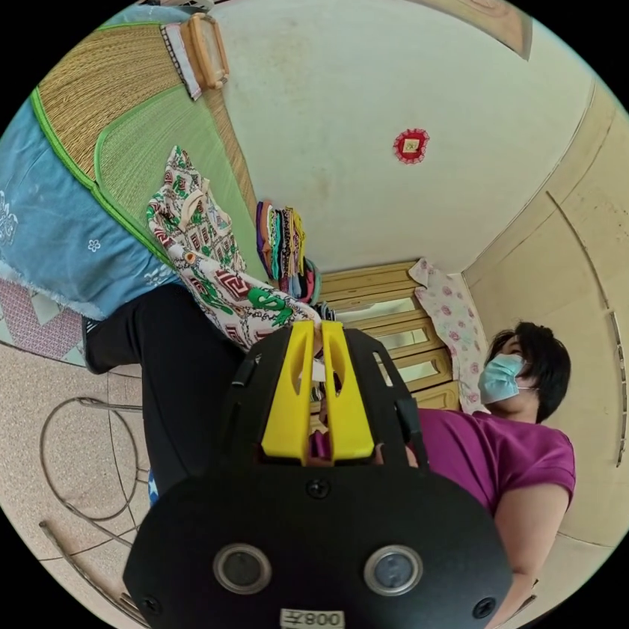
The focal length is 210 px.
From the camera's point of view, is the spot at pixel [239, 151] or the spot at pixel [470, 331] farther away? The spot at pixel [470, 331]
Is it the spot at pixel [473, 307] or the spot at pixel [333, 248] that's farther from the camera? The spot at pixel [473, 307]
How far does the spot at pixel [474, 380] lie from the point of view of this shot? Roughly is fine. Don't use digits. Two hundred seventeen centimetres
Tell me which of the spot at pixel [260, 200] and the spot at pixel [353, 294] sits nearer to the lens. The spot at pixel [260, 200]
